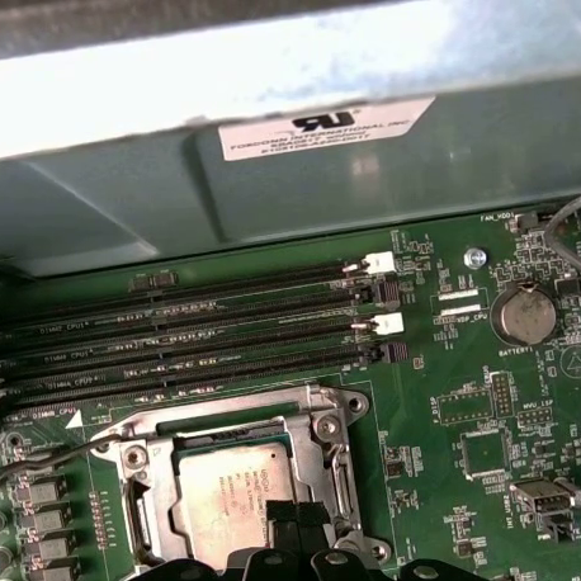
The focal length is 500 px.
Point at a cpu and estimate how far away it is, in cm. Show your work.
Pixel: (231, 496)
Edge pixels: (180, 515), (293, 494)
Size in the image = √((293 − 180)² + (515 − 494)²) = 115 px
Actual size ≈ 4.1 cm
Depth = focal length × actual size / size in the image = 500 × 4.1 / 115 = 17.8 cm
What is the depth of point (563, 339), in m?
0.19
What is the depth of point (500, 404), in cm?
18.5
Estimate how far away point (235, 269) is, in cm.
18.2
